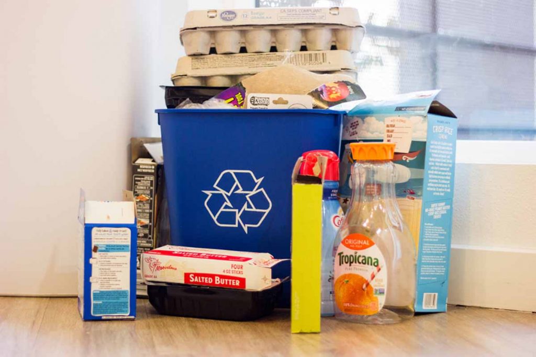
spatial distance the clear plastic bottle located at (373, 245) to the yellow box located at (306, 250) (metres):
0.11
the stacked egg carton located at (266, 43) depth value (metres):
1.76
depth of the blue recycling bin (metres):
1.60
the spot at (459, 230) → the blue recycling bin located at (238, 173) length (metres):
0.38
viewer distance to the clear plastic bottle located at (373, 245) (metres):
1.49
